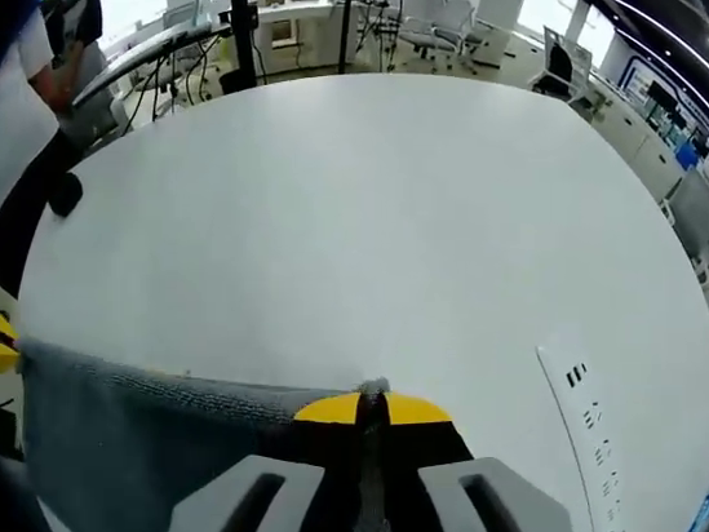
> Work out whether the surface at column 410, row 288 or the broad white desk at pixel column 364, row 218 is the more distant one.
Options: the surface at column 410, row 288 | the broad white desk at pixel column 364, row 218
the broad white desk at pixel column 364, row 218
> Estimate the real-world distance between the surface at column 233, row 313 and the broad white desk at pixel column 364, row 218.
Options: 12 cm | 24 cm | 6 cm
12 cm
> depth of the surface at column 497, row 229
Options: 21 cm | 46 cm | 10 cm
21 cm
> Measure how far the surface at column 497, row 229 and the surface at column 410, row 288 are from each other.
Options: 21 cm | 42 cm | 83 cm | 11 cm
11 cm
